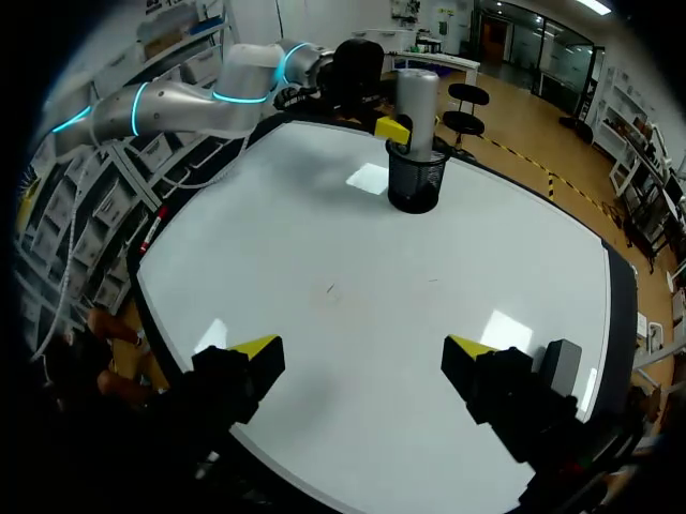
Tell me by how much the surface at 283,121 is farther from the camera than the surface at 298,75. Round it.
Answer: 30 centimetres
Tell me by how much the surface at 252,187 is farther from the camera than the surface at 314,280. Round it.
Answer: 12 centimetres
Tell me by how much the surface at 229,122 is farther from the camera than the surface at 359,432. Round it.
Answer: 11 centimetres
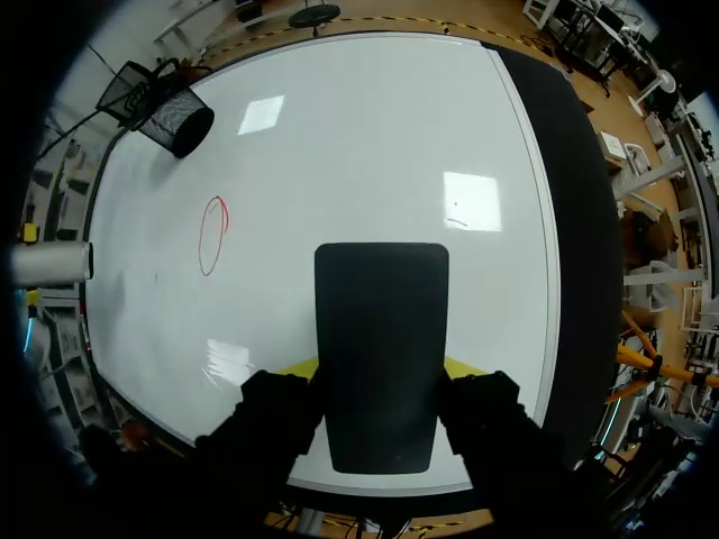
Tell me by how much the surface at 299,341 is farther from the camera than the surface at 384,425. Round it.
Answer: 10 centimetres
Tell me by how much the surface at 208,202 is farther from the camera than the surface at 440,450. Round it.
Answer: 3 centimetres
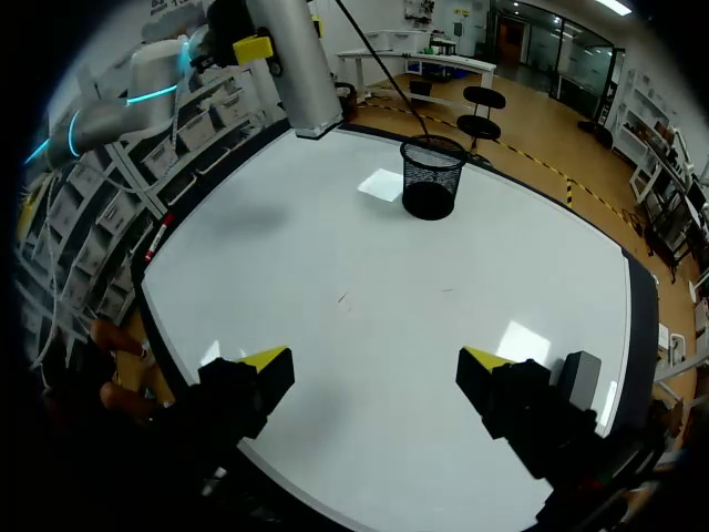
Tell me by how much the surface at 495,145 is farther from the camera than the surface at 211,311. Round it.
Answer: 148 centimetres
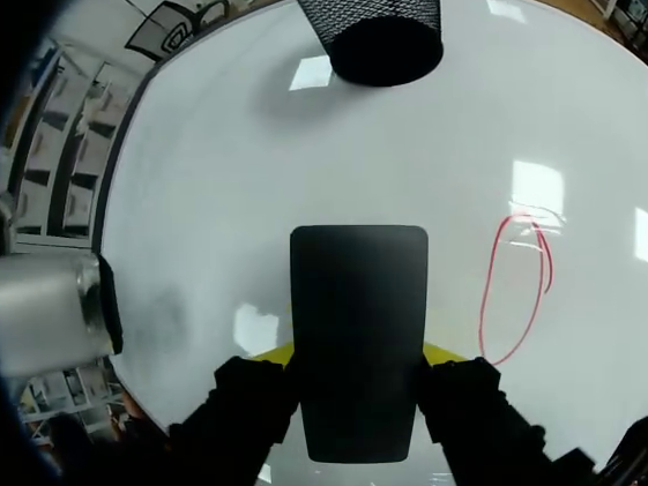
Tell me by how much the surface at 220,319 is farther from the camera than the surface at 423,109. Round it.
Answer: 4 centimetres
